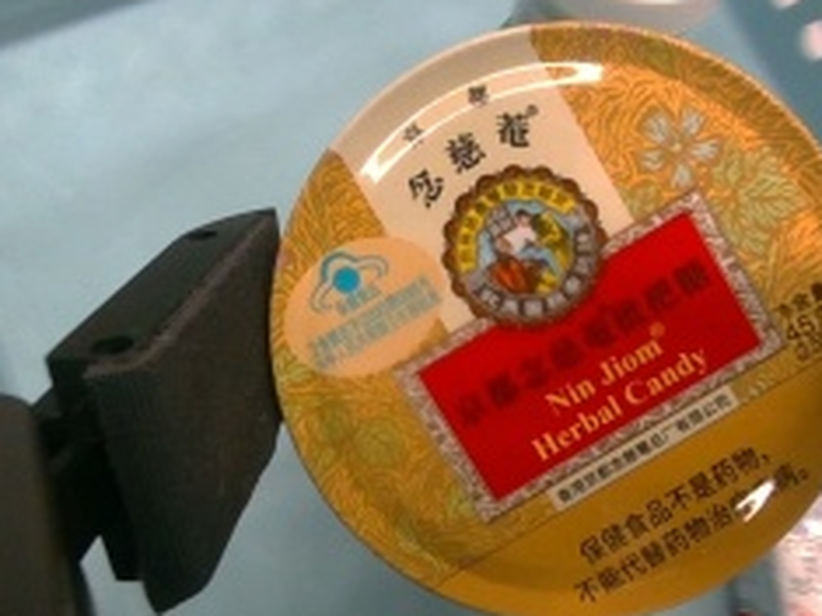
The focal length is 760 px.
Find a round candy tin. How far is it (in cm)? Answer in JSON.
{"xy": [568, 334], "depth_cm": 7.9}
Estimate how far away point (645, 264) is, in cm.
8.0
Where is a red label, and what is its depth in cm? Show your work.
Position in the image: (543, 390)
Endpoints: (460, 440), (727, 278)
Apparent span = sqrt((727 - 460)^2 + (440 - 278)^2) = 312 px
Physical span ≈ 3.3 cm
Depth = focal length * physical span / apparent span = 760 * 3.3 / 312 = 8.0 cm
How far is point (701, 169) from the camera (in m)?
0.081
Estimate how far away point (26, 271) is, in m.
0.162
